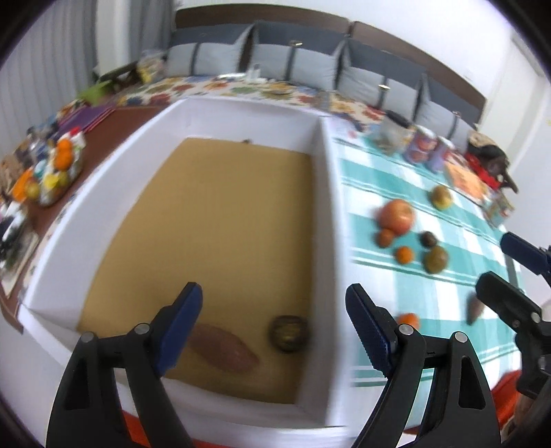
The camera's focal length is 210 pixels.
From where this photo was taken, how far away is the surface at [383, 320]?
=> Maybe 3 in.
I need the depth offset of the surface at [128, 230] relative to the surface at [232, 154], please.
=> That's about -5 in.
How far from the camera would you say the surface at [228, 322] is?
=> Looks like 9 in.
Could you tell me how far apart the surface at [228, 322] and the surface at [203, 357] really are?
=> About 2 in.
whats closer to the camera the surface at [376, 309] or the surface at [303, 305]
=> Closer: the surface at [376, 309]
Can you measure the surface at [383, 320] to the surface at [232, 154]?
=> roughly 16 in
